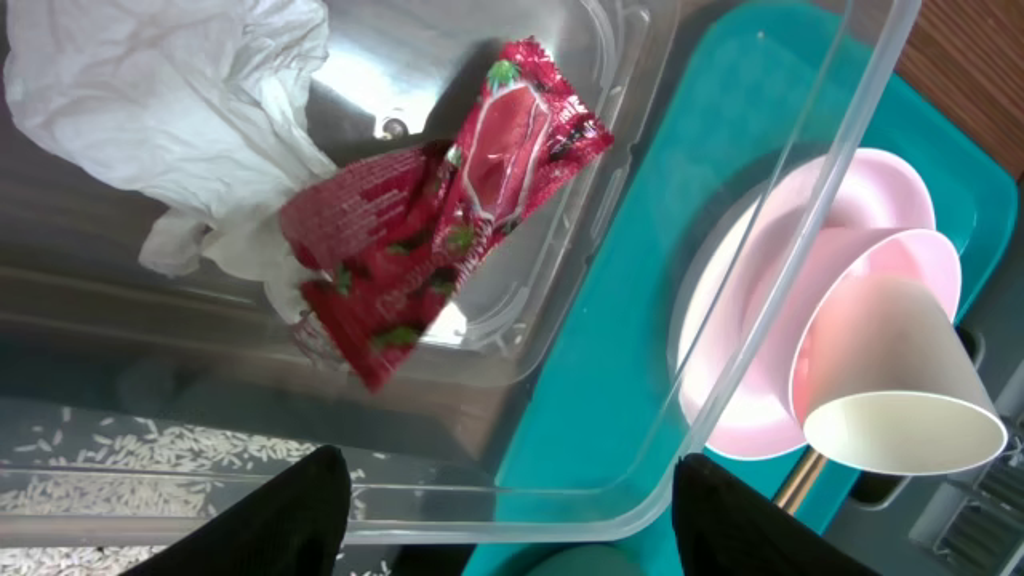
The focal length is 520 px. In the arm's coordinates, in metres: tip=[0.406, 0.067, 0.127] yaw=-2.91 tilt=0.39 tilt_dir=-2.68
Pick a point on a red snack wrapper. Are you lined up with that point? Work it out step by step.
Red snack wrapper: pixel (396, 226)
Going straight down, the gripper lands at: (428, 331)
Error right in the picture ≈ -0.003 m
Error up in the picture ≈ 0.025 m
Picture right, in the arm's axes = (cos(yaw), sin(yaw)) = (cos(-2.91), sin(-2.91)) = (-0.973, -0.230)
Picture up, in the arm's axes = (-sin(yaw), cos(yaw)) = (0.230, -0.973)
Move = error right · picture right + error up · picture up = -0.003 · (-0.973, -0.230) + 0.025 · (0.230, -0.973) = (0.009, -0.024) m
Goal = tip + move = (0.406, 0.067) + (0.009, -0.024) = (0.415, 0.043) m
Distance to move = √(0.009² + (-0.024)²) = 0.026 m
Lined up (within 0.02 m)? 0.026 ≥ 0.02, so no
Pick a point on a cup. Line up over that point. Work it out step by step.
Cup: pixel (898, 416)
Going straight down, the gripper lands at: (428, 331)
Error right in the picture ≈ 0.224 m
Error up in the picture ≈ -0.081 m
Picture right, in the arm's axes = (cos(yaw), sin(yaw)) = (cos(-2.91), sin(-2.91)) = (-0.973, -0.230)
Picture up, in the arm's axes = (-sin(yaw), cos(yaw)) = (0.230, -0.973)
Move = error right · picture right + error up · picture up = 0.224 · (-0.973, -0.230) + (-0.081) · (0.230, -0.973) = (-0.237, 0.027) m
Goal = tip + move = (0.406, 0.067) + (-0.237, 0.027) = (0.169, 0.094) m
Distance to move = √((-0.237)² + 0.027²) = 0.239 m
Lined up before moving (within 0.02 m)? 0.239 ≥ 0.02, so no
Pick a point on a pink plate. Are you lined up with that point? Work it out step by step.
Pink plate: pixel (884, 200)
Going straight down, the gripper lands at: (428, 331)
Error right in the picture ≈ 0.275 m
Error up in the picture ≈ 0.008 m
Picture right, in the arm's axes = (cos(yaw), sin(yaw)) = (cos(-2.91), sin(-2.91)) = (-0.973, -0.230)
Picture up, in the arm's axes = (-sin(yaw), cos(yaw)) = (0.230, -0.973)
Move = error right · picture right + error up · picture up = 0.275 · (-0.973, -0.230) + 0.008 · (0.230, -0.973) = (-0.266, -0.071) m
Goal = tip + move = (0.406, 0.067) + (-0.266, -0.071) = (0.140, -0.004) m
Distance to move = √((-0.266)² + (-0.071)²) = 0.275 m
Lined up (within 0.02 m)? 0.275 ≥ 0.02, so no
